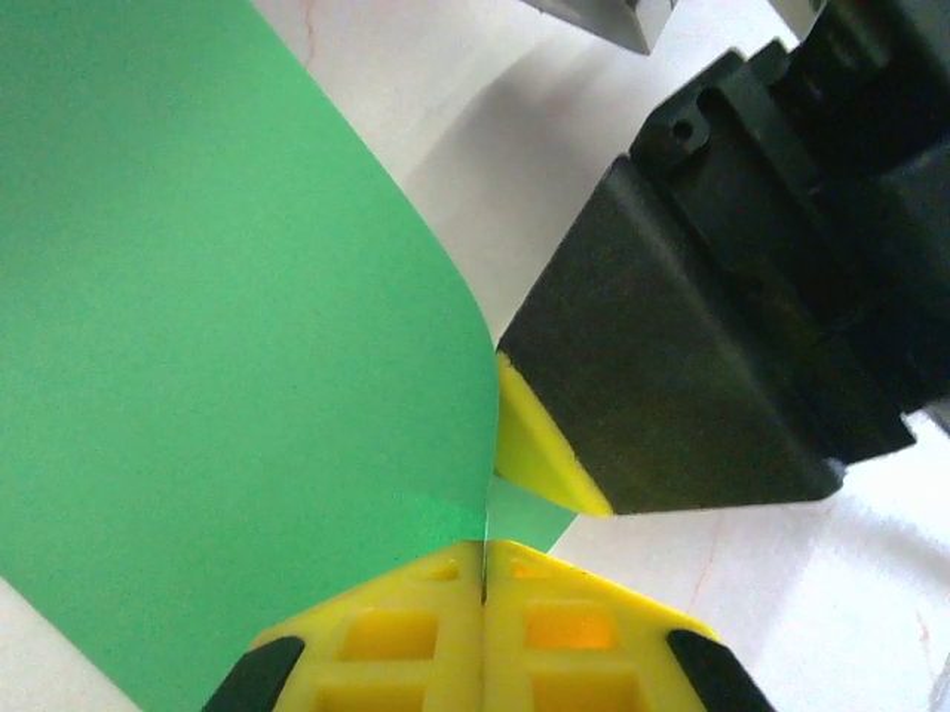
fingertips to the paper located at (224, 373) along approach axis = 3.7 centimeters
planar fingertip move to the paper located at (224, 373) = left: 5.4 centimeters / up: 1.6 centimeters
